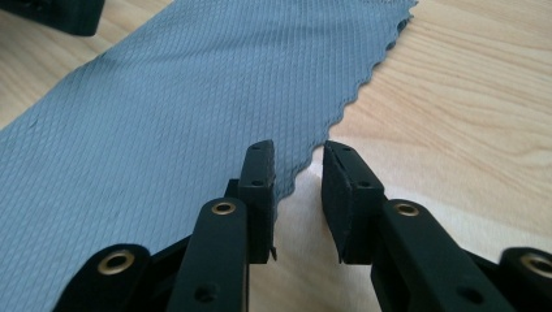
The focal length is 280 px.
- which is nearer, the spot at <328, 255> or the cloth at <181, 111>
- The spot at <328, 255>
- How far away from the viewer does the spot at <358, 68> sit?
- 14.1cm
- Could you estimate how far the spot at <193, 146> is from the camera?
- 12.3cm
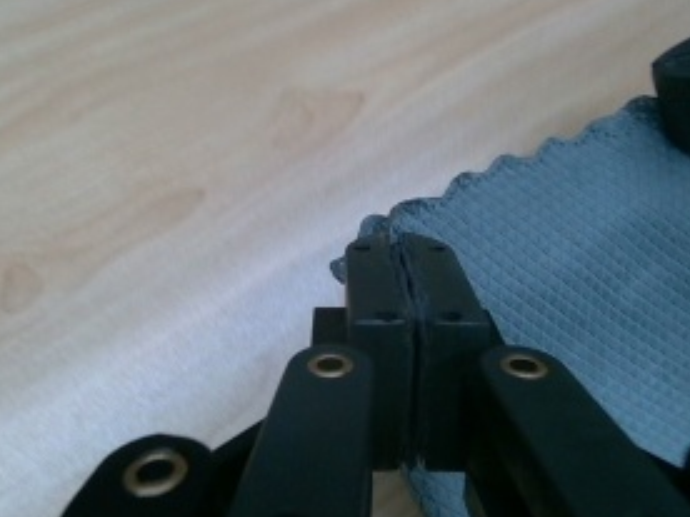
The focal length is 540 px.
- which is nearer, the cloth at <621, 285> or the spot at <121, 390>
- The cloth at <621, 285>
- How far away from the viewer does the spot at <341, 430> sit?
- 6.1cm
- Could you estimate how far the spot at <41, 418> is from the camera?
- 13.8cm
